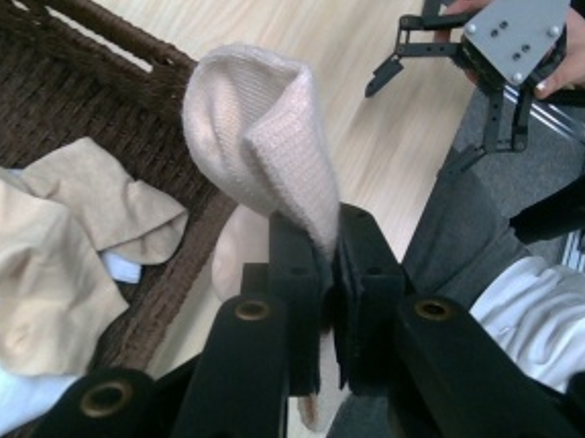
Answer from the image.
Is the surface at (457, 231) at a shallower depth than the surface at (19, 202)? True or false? false
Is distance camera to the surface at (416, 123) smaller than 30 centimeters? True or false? false
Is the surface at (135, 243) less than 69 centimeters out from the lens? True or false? true
